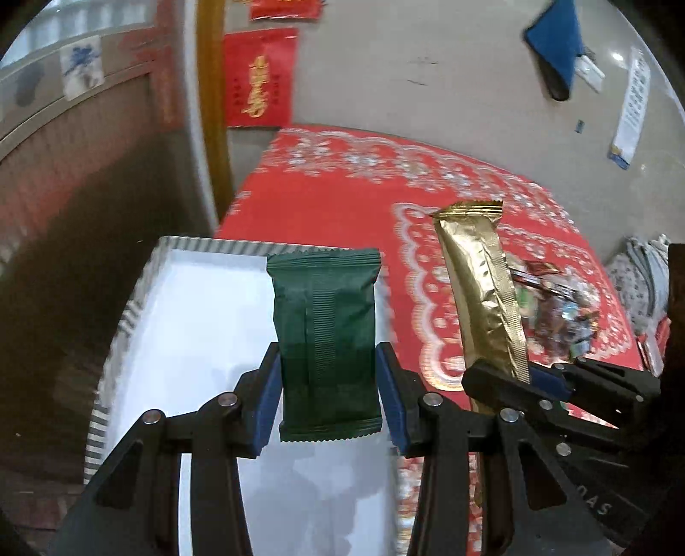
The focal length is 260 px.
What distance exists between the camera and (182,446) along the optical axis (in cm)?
5.8

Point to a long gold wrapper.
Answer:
(482,291)

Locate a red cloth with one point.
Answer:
(342,193)

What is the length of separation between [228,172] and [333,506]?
2.523 ft

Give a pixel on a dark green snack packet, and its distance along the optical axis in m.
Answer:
(327, 343), 0.115 m

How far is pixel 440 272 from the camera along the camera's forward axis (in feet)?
1.008

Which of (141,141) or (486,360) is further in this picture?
(141,141)

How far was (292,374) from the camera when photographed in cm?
11.2

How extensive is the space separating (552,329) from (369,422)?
11.14 inches

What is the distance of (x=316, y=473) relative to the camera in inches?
6.11

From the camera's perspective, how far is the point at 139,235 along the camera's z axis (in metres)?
0.383

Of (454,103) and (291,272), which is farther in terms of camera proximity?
(454,103)

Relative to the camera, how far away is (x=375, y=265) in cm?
12.4

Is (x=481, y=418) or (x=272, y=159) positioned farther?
(x=272, y=159)

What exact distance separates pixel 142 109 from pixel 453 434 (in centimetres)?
55.7

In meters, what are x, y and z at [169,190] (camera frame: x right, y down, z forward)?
(-0.372, -0.192, 0.463)

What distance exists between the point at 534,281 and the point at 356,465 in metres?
0.320

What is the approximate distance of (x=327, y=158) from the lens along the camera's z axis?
45.0 cm

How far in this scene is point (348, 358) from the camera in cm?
11.7

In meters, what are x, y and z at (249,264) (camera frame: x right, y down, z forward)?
(-0.093, -0.014, 0.255)
